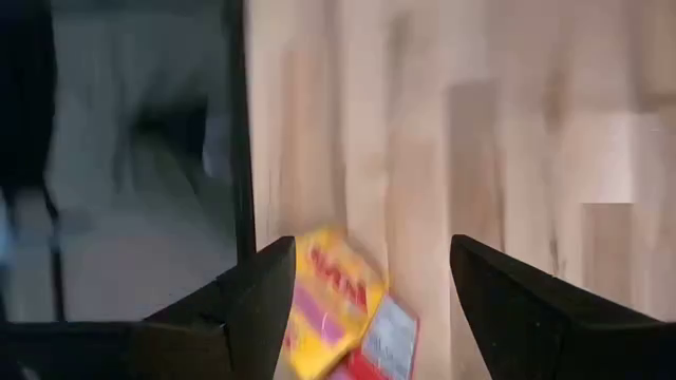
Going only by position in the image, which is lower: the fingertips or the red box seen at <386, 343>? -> the red box seen at <386, 343>
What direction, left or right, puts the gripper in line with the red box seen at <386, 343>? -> right
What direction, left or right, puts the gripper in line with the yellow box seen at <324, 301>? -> left
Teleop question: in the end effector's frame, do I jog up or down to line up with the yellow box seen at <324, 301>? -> down
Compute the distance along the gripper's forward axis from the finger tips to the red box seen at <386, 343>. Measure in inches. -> 3.2 in
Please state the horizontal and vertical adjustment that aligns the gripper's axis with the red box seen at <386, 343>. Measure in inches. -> right: 0.6 in; down: 4.7 in
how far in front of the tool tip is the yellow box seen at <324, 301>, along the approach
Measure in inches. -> 2.9 in
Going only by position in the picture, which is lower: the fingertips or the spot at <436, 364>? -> the spot at <436, 364>
